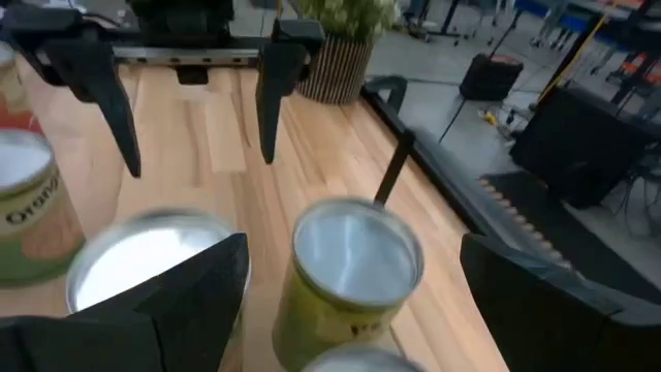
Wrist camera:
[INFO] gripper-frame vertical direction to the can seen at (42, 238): down
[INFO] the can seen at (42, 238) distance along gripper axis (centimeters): 11.8
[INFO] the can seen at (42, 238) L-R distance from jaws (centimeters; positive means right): -21.9
